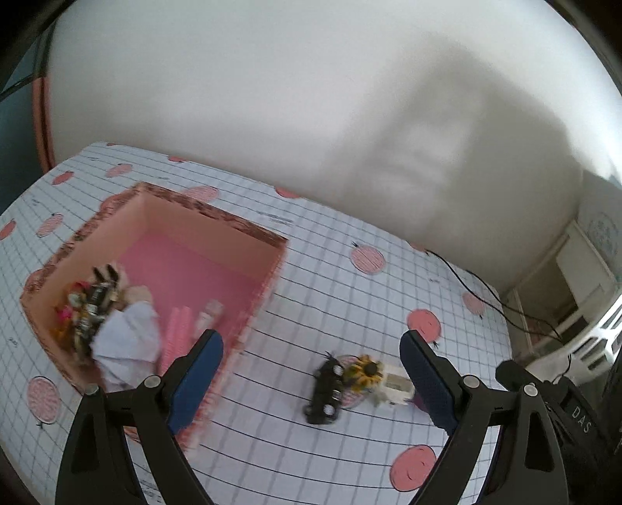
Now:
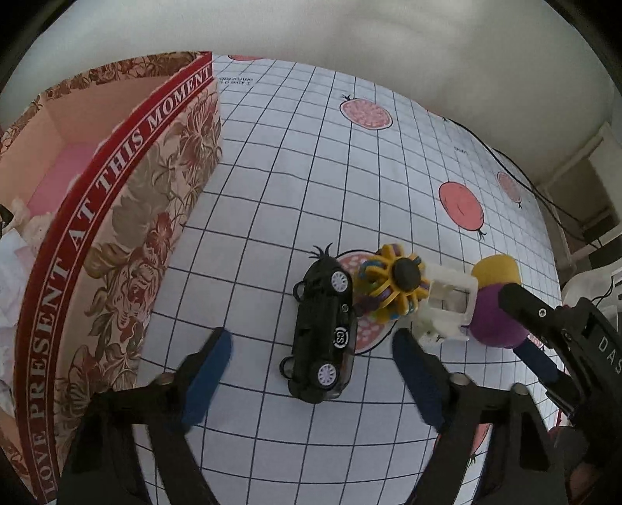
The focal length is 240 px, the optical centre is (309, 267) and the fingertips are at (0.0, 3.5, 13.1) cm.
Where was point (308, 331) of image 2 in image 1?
[321, 392]
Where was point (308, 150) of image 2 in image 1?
[327, 291]
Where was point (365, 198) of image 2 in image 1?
[357, 325]
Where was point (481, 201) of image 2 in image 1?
[441, 320]
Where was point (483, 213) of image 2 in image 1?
[440, 329]
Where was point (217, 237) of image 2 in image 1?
[273, 339]
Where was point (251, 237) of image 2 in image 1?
[292, 343]
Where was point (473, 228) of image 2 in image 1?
[429, 341]
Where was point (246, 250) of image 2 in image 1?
[289, 349]
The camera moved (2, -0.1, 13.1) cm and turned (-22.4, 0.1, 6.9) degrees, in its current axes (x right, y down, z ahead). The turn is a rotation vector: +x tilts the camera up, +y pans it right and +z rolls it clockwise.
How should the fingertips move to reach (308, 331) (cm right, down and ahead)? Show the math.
In image 1: (321, 392)
Lens distortion: too large to triangulate
Depth by eye ~ 10.8 cm
Right of the camera = (x - centre x) * depth / focal length = (308 - 309) * 10.8 / 240 = 0.0 cm
Down from the camera = (y - centre y) * depth / focal length = (331 - 267) * 10.8 / 240 = 2.9 cm
From the fingertips = (right, down, depth) - fingertips = (0.0, 2.9, 10.8) - (0.0, 3.5, 13.1) = (0.0, -0.6, -2.3) cm
Between the fingers? maybe
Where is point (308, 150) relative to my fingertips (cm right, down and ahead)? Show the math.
In image 1: (327, 291)
Lens distortion: too large to triangulate
Depth by eye ~ 17.8 cm
Right of the camera ~ 0.0 cm
Down from the camera ~ -9.6 cm
From the fingertips = (right, down, depth) - fingertips = (0.0, -9.6, 17.8) - (0.0, 3.5, 13.1) = (0.0, -13.1, 4.7) cm
Between the fingers? no
